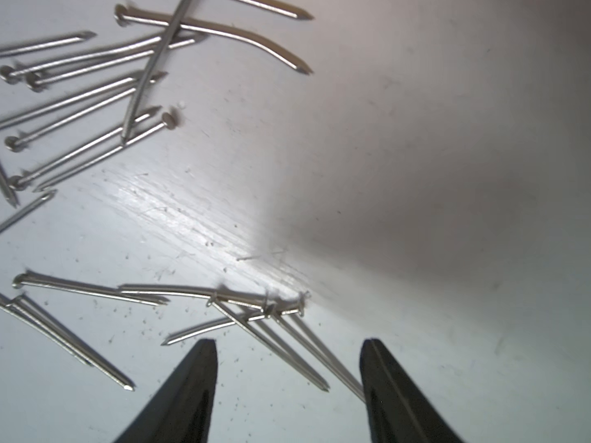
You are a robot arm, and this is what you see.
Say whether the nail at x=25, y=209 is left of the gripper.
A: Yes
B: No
A

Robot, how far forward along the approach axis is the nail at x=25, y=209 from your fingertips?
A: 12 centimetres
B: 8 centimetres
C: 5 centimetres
C

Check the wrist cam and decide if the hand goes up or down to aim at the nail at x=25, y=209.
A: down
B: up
B

